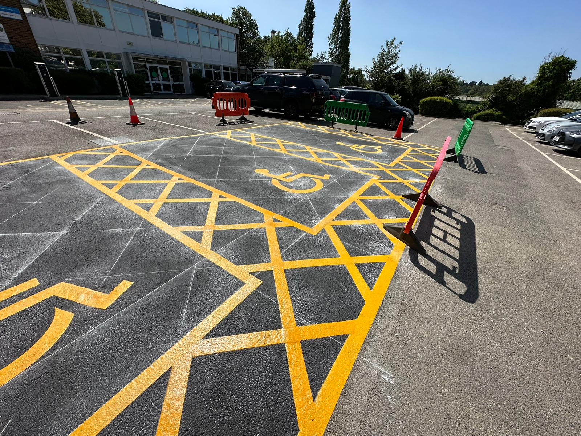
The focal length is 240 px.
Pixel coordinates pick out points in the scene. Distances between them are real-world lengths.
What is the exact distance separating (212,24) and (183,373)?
126 feet

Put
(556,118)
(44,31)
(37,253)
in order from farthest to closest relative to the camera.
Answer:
(44,31), (556,118), (37,253)

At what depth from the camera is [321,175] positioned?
604 cm

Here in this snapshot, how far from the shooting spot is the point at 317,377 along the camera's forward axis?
6.39 ft

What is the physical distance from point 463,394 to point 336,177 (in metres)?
4.80

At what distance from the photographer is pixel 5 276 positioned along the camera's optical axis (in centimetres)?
259

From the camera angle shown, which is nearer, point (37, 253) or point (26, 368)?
point (26, 368)

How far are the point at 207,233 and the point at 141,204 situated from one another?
1556 mm

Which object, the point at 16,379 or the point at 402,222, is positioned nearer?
the point at 16,379

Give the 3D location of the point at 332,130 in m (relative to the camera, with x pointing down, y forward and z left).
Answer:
(-4.42, 12.02, -2.12)

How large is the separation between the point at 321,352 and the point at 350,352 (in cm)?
26

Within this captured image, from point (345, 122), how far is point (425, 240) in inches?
411

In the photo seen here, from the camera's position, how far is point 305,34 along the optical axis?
5697 centimetres

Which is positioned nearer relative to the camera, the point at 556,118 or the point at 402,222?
the point at 402,222

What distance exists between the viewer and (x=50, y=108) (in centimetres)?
1227

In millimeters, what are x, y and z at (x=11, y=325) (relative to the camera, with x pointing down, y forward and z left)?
(956, 2123, 2495)

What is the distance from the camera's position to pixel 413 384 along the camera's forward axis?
75.9 inches

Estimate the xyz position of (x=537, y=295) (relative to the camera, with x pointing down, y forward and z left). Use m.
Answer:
(0.95, 2.92, -3.04)

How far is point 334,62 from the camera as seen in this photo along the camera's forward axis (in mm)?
51812

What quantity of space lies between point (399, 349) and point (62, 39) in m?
30.3

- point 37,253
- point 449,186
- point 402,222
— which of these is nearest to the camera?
point 37,253

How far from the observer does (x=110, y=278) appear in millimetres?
2666

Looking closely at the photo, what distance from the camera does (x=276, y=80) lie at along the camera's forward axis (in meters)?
13.0
